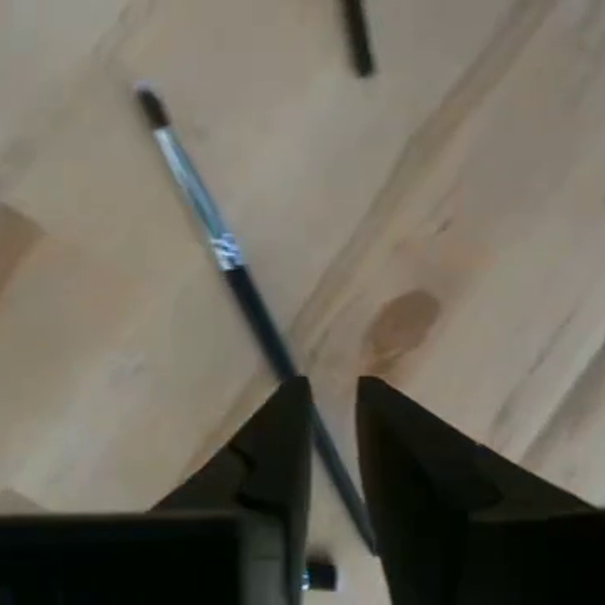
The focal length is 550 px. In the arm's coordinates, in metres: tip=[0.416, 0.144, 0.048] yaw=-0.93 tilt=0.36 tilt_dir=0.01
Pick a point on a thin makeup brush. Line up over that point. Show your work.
Thin makeup brush: pixel (224, 246)
Spot straight below the gripper: (288, 355)
Offset right in the picture ≈ -0.019 m
Offset up in the picture ≈ 0.032 m
Picture right, in the arm's axes = (cos(yaw), sin(yaw)) = (cos(-0.93), sin(-0.93)) = (0.598, -0.802)
Picture up, in the arm's axes = (-sin(yaw), cos(yaw)) = (0.802, 0.598)
Move = offset right × picture right + offset up × picture up = -0.019 × (0.598, -0.802) + 0.032 × (0.802, 0.598) = (0.014, 0.034) m
Target = tip + move = (0.416, 0.144) + (0.014, 0.034) = (0.430, 0.178) m
Length of the move = √(0.014² + 0.034²) = 0.037 m
Lined up before moving (within 0.02 m)? 0.037 ≥ 0.02, so no
